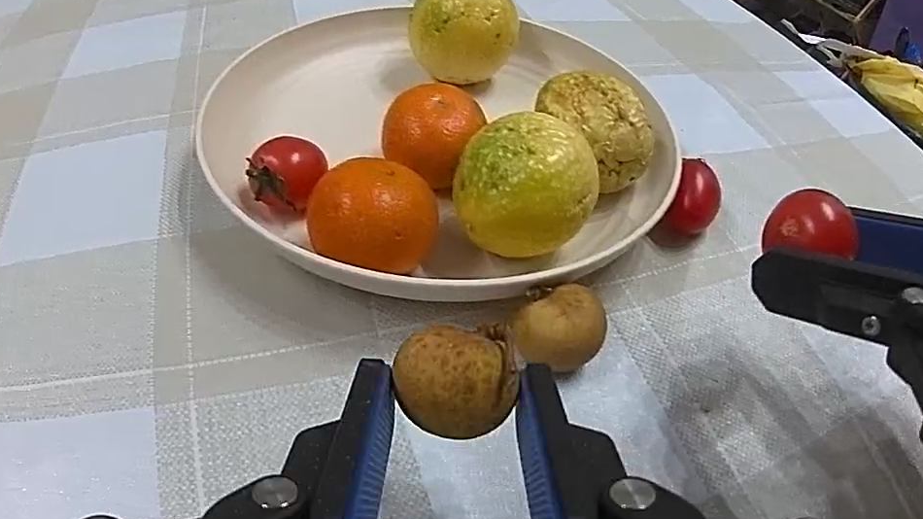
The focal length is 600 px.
If the camera may only move in a straight line, which of the small brown fruit at (456, 379) or the orange at (369, 213) is the longer trip to bump?
A) the orange B) the small brown fruit
A
When a scanner sweeps this picture from top to bottom, does it reach the small brown fruit at (456, 379) later than the orange at (369, 213)?
A) yes B) no
A
If every pixel's y were replaced by height minus y, which side would the plate at (321, 81) land on, right or left?
A) left B) right
A
Could the gripper sweep through the whole right half of the photo and hit the part of the plate at (321, 81)?
A) yes B) no
B
